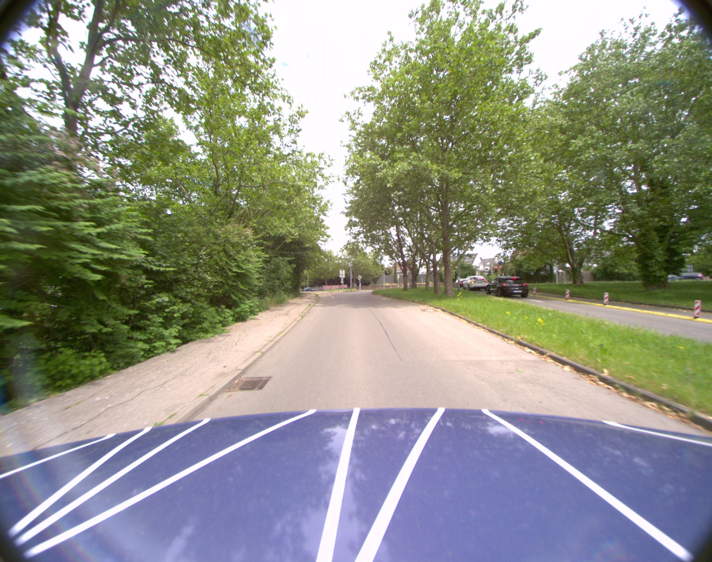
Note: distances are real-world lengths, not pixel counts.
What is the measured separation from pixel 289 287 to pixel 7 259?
17.6 m

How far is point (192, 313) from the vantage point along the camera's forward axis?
680 cm

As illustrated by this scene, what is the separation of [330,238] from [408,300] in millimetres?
21006

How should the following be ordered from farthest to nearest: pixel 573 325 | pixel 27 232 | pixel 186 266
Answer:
pixel 573 325 → pixel 186 266 → pixel 27 232

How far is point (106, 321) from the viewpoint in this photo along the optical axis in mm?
4246

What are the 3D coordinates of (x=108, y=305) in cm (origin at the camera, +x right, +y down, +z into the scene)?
(-417, 36, 419)

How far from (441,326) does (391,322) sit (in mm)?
1772

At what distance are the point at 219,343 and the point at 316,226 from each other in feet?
72.4

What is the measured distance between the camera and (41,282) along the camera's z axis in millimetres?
3473

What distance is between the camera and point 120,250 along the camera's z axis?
400 cm

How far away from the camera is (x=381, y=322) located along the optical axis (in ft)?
30.5

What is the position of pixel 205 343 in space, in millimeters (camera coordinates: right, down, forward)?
(-3849, 1520, 6348)

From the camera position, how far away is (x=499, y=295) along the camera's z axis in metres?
19.1

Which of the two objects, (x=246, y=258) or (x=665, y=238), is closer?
(x=246, y=258)

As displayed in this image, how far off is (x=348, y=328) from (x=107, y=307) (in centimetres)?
577

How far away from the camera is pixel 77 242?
9.65 ft

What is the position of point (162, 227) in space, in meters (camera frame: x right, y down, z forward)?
(-3.98, -1.15, 5.11)

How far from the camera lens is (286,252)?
2546cm

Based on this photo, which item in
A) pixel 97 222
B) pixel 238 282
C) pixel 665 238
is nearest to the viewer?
pixel 97 222

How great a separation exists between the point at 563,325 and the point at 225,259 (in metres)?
10.7

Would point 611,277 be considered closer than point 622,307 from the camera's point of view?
No

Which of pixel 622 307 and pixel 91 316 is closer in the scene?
pixel 91 316

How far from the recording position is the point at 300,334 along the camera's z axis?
26.2 ft
